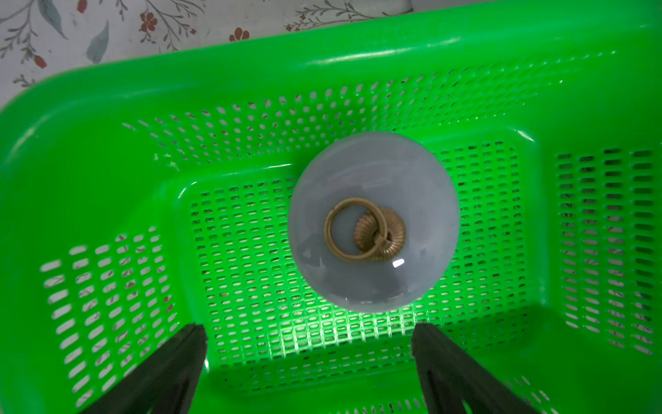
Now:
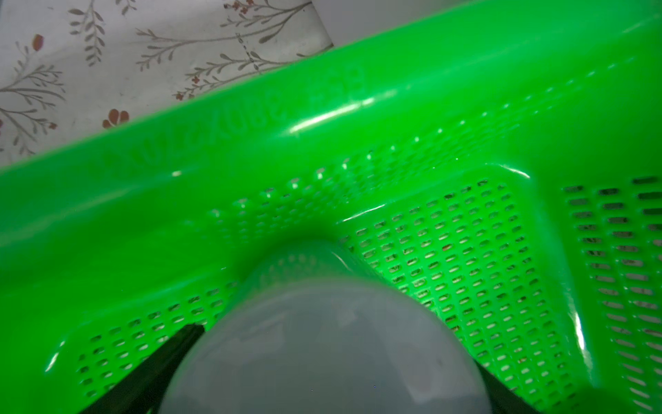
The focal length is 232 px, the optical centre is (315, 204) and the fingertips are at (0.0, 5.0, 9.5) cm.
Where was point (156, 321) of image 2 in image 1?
[248, 191]
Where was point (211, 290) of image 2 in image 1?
[289, 178]
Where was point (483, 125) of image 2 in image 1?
[513, 80]
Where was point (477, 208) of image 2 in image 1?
[490, 160]
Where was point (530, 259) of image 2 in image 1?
[519, 206]
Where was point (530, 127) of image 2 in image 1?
[544, 98]
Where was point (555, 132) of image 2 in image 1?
[562, 105]
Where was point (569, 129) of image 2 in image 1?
[571, 103]
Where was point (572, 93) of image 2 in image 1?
[577, 71]
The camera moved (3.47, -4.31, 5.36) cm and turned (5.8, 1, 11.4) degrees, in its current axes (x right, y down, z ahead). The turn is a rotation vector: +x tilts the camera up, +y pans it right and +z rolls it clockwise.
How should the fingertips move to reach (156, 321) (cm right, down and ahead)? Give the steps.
Match in image 1: (248, 191)
Lens distortion: small, but non-square pixels can throw off triangulation
Depth ~ 13.2 cm
Right of the camera ~ -9.0 cm
Down from the camera ~ 6.2 cm
Offset = (right, down, depth) - fingertips = (-9.0, 6.2, 13.2) - (0.0, 5.0, 9.5) = (-9.0, 1.2, 3.7) cm
Between the fingers? no
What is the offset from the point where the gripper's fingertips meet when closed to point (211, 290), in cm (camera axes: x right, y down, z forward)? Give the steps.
Match in image 1: (289, 178)
Lens distortion: small, but non-square pixels can throw off triangulation
Depth ~ 13.2 cm
Right of the camera ~ -5.9 cm
Down from the camera ~ 4.6 cm
Offset = (right, down, depth) - fingertips = (-5.9, 4.6, 13.2) - (0.0, 5.0, 9.5) = (-5.9, -0.4, 3.7) cm
Between the fingers? no
